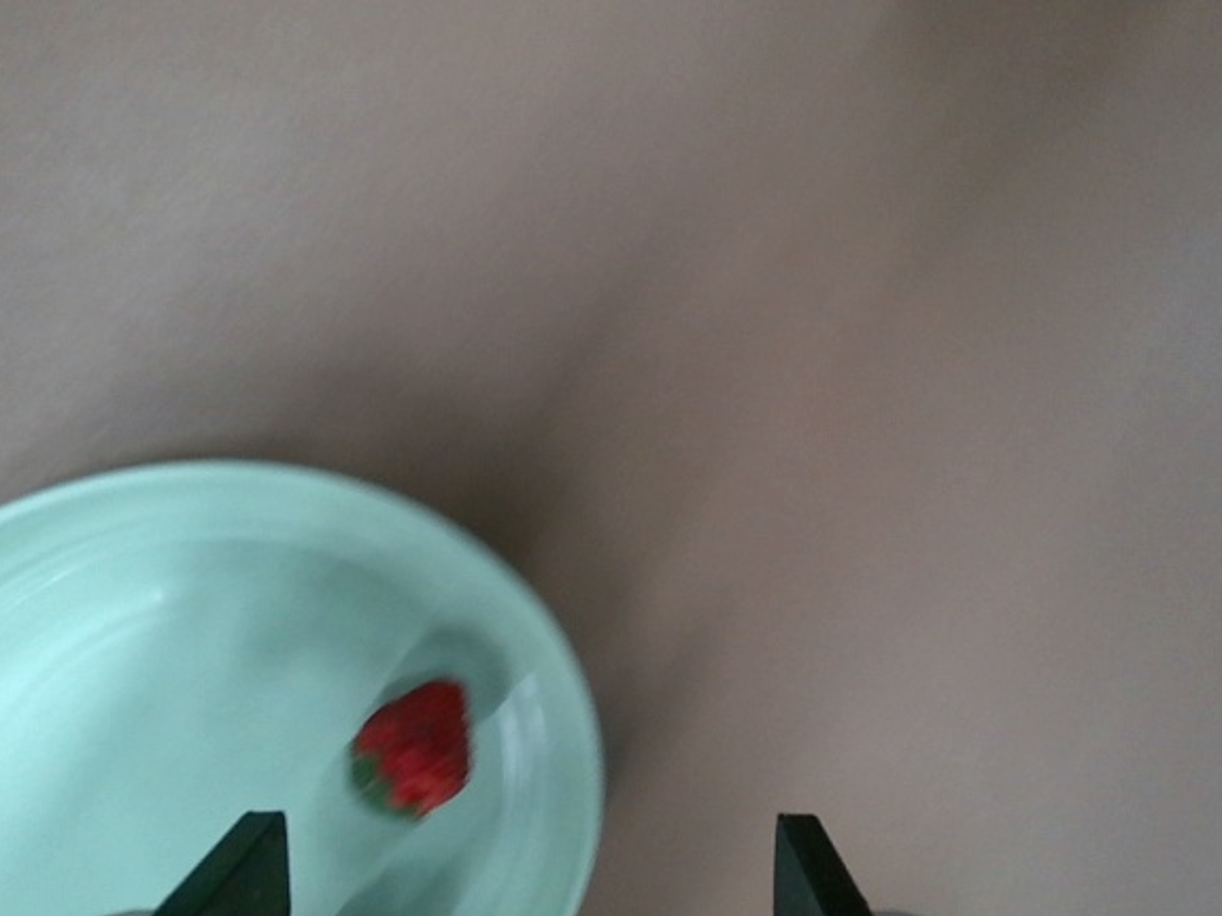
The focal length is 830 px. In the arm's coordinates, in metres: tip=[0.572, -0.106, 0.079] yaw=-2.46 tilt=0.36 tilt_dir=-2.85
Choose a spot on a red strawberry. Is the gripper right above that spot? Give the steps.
Red strawberry: pixel (413, 753)
Spot straight below the gripper: (462, 686)
Gap right in the picture ~ -0.017 m
Gap up in the picture ~ -0.010 m
Picture right, in the arm's axes = (cos(yaw), sin(yaw)) = (cos(-2.46), sin(-2.46)) = (-0.777, -0.630)
Picture up, in the arm's axes = (-sin(yaw), cos(yaw)) = (0.630, -0.777)
Move = gap right * picture right + gap up * picture up = -0.017 * (-0.777, -0.630) + (-0.010) * (0.630, -0.777) = (0.007, 0.018) m
New position = tip + move = (0.572, -0.106) + (0.007, 0.018) = (0.579, -0.088) m
Distance to move = sqrt(0.007**2 + 0.018**2) = 0.019 m
Lined up (within 0.02 m)? 0.019 < 0.02, so yes
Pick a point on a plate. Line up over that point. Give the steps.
Plate: pixel (147, 653)
Spot straight below the gripper: (462, 686)
Gap right in the picture ~ -0.080 m
Gap up in the picture ~ 0.019 m
Picture right, in the arm's axes = (cos(yaw), sin(yaw)) = (cos(-2.46), sin(-2.46)) = (-0.777, -0.630)
Picture up, in the arm's axes = (-sin(yaw), cos(yaw)) = (0.630, -0.777)
Move = gap right * picture right + gap up * picture up = -0.080 * (-0.777, -0.630) + 0.019 * (0.630, -0.777) = (0.074, 0.036) m
New position = tip + move = (0.572, -0.106) + (0.074, 0.036) = (0.646, -0.070) m
Distance to move = sqrt(0.074**2 + 0.036**2) = 0.082 m
Lined up before the move (within 0.02 m)? 0.082 >= 0.02, so no
